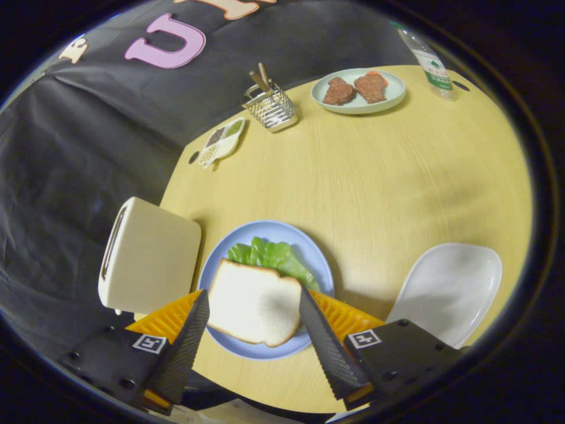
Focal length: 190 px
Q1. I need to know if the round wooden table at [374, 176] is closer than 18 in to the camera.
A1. yes

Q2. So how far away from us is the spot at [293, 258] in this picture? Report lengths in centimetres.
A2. about 21.1 cm

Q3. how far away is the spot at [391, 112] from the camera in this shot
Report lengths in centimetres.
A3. about 24.8 cm

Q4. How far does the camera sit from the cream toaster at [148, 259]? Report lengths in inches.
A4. about 9.5 in

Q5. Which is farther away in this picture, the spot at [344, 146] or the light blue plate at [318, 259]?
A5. the spot at [344, 146]

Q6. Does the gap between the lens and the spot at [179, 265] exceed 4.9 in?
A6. yes

